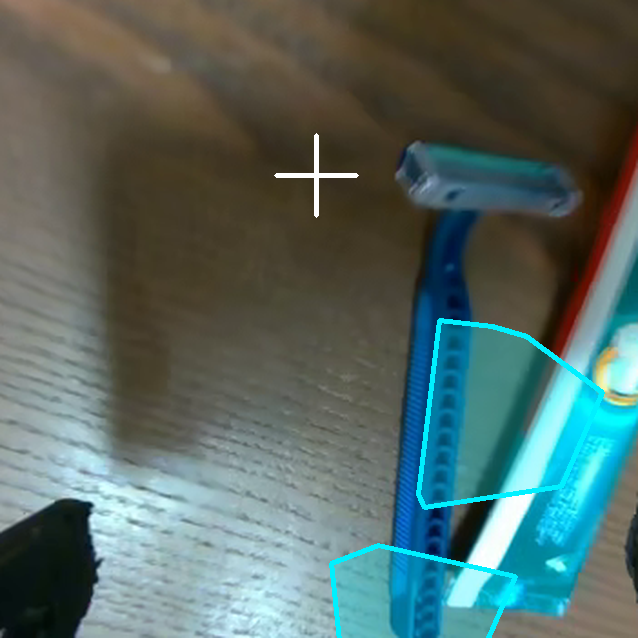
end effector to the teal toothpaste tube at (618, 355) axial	0.035m
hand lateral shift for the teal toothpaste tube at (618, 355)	right: 0.057m
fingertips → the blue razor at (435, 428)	0.043m
